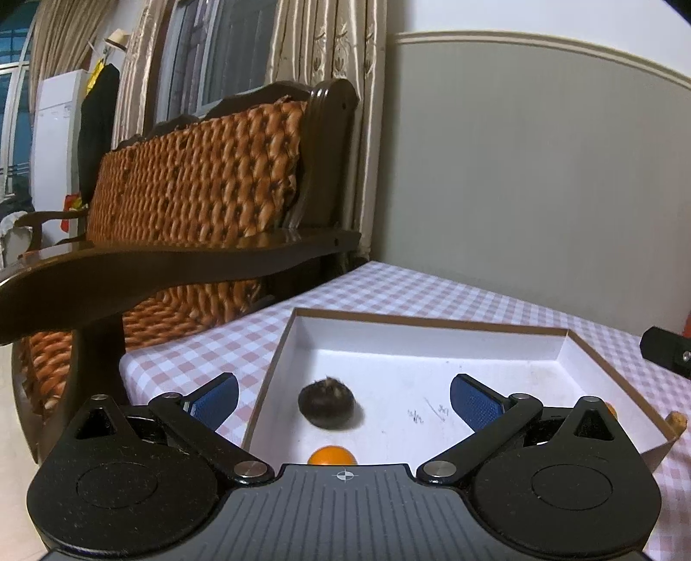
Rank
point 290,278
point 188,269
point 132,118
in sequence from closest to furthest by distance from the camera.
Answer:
point 188,269 → point 290,278 → point 132,118

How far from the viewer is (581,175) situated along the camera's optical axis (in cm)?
45.1

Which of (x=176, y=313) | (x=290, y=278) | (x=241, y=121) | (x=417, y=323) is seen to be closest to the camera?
(x=417, y=323)

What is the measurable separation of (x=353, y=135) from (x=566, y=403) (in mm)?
626

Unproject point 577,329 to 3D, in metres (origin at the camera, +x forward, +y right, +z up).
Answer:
(0.433, 0.383, -0.054)

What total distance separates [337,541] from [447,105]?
0.714 m

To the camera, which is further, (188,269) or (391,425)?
(188,269)

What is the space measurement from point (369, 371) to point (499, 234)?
439mm

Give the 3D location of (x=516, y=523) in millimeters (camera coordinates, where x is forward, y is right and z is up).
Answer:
(40, 30, -40)

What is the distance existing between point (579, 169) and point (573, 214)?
0.293ft

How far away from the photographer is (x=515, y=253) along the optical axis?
1.862ft

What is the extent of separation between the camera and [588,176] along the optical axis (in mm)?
443

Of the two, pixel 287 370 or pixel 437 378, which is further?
pixel 437 378

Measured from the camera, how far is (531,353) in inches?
12.94

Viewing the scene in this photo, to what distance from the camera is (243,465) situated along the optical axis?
6.2 cm

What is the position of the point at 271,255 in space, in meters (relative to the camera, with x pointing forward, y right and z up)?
(0.471, -0.109, 0.063)

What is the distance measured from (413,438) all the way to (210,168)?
74.4 centimetres

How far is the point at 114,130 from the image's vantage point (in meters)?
1.329

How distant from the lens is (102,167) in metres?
1.242

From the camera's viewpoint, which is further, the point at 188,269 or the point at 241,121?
the point at 241,121

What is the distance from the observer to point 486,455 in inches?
2.51

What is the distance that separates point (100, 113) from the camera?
1276mm

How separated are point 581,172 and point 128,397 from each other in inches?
30.83
